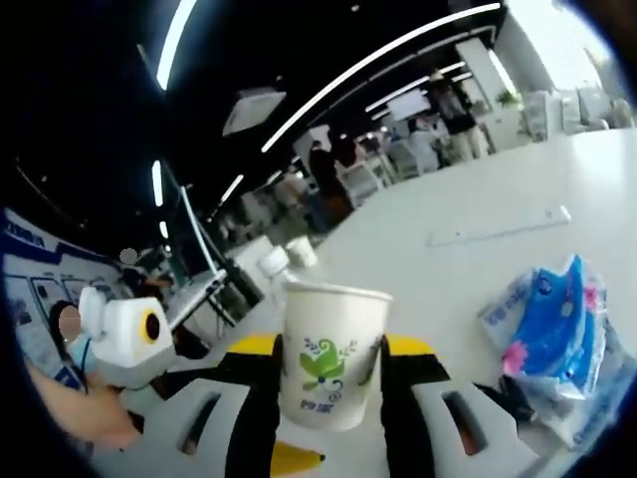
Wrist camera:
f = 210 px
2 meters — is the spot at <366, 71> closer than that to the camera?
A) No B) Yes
A
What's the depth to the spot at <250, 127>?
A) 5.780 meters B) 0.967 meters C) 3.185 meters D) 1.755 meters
C
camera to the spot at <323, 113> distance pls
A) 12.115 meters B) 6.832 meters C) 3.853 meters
C
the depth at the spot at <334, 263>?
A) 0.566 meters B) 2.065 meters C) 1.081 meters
A
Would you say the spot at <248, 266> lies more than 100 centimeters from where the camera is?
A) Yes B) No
A
